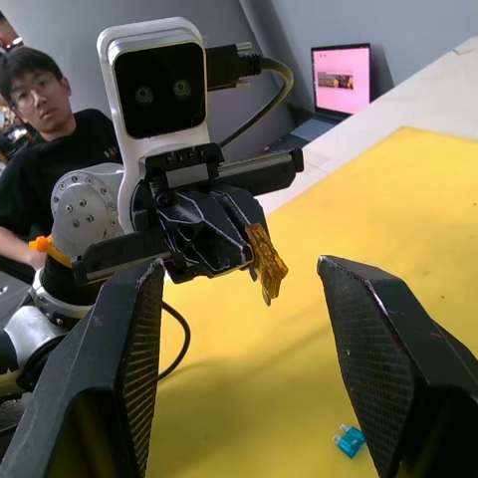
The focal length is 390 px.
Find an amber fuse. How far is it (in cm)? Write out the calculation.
Pixel: (266, 264)
Edge pixels: (255, 224), (278, 292)
Span in pixels = √((278 − 255)² + (292 − 224)²) = 72 px
True span ≈ 2.1 cm
Distance = focal length × true span ÷ span in pixels = 390 × 2.1 ÷ 72 = 11.4 cm
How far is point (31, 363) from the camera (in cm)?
29.2
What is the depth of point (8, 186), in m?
0.986
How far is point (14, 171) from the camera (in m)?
0.983
